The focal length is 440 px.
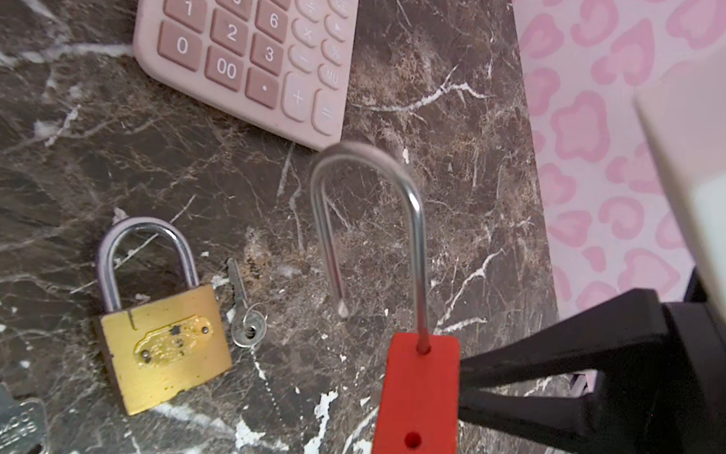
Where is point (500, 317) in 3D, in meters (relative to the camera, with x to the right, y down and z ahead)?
(0.147, 0.092, 0.454)

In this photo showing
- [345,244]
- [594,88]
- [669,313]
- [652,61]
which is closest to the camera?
[669,313]

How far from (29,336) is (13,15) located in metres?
0.112

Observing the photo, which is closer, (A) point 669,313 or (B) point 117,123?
(A) point 669,313

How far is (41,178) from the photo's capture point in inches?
7.09

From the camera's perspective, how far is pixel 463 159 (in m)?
0.431

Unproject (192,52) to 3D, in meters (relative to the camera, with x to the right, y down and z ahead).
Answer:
(-0.077, -0.073, 0.215)

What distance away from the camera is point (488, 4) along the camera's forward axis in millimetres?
509

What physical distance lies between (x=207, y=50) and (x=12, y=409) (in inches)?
6.26

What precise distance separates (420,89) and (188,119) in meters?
0.217

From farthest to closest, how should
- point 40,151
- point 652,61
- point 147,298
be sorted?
1. point 652,61
2. point 147,298
3. point 40,151

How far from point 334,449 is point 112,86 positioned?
21.5 centimetres

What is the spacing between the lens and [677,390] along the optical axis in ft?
0.371

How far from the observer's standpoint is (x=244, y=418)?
0.227 m

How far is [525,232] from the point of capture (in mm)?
531

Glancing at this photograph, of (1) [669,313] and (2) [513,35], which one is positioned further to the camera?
(2) [513,35]

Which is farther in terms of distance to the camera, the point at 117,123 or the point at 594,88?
the point at 594,88

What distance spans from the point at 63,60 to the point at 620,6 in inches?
23.79

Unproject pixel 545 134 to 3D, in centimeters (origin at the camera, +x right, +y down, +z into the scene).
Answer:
(26.9, -12.4, 64.0)

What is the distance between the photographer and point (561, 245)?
65.5 centimetres

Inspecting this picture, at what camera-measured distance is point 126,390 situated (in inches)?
7.00

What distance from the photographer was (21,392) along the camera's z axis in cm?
16.5

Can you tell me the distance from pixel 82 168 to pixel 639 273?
2.138 ft
